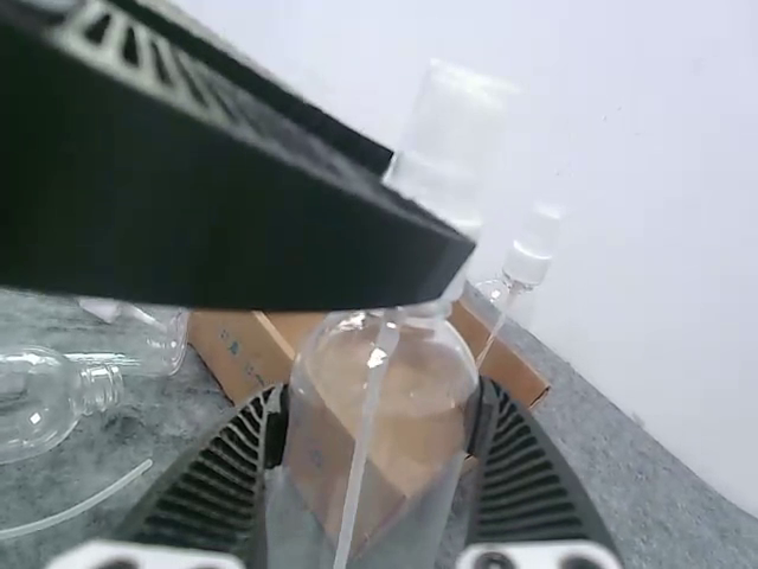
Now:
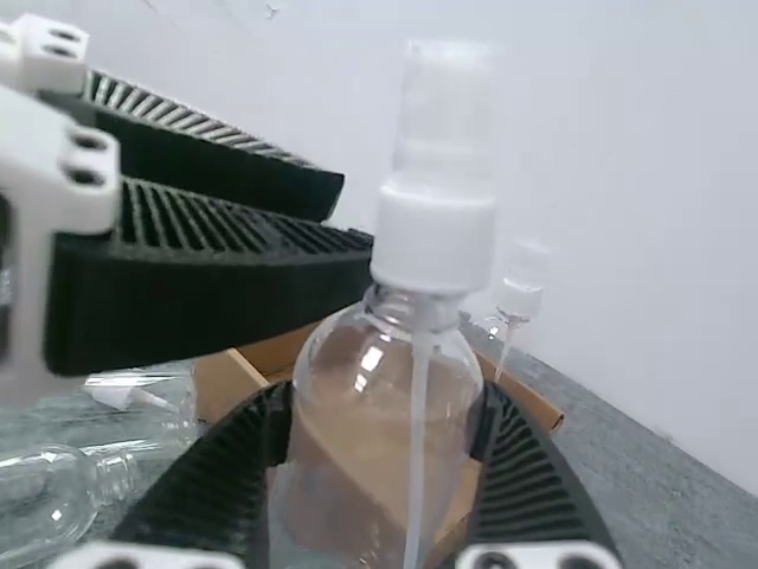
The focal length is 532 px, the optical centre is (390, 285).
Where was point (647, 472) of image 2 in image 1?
[615, 451]
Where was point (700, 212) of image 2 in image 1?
[714, 206]
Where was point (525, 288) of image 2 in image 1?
[535, 256]
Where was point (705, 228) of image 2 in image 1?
[716, 222]
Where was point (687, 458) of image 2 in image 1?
[655, 443]
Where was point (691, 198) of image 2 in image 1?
[707, 190]
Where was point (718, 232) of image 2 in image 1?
[727, 229]
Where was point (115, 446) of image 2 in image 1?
[100, 356]
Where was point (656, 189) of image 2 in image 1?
[675, 175]
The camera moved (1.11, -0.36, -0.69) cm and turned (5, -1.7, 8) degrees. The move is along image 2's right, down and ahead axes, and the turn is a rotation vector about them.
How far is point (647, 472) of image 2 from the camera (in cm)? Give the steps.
Same point in image 1: (615, 451)
Lens distortion: small
Corrected for the turn = (615, 451) rotated by (-5, 1.7, -8) degrees = (666, 470)
Shift in x = 666 - 647 = 19 px
Pixels from centre = 666 - 390 = 276 px
Depth = (focal length * move right - pixels from centre * move ahead) / shift = (532 * 1.11 - 276 * (-0.69)) / 19 = (590.52 - (-190.44)) / 19 = 780.96 / 19 = 41.1 cm
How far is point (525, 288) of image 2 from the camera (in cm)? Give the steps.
Same point in image 1: (535, 256)
Lens distortion: small
Corrected for the turn = (535, 256) rotated by (-5, 1.7, -8) degrees = (549, 281)
Shift in x = 549 - 525 = 24 px
Pixels from centre = 549 - 390 = 159 px
Depth = (focal length * move right - pixels from centre * move ahead) / shift = (532 * 1.11 - 159 * (-0.69)) / 24 = (590.52 - (-109.71)) / 24 = 700.23 / 24 = 29.2 cm
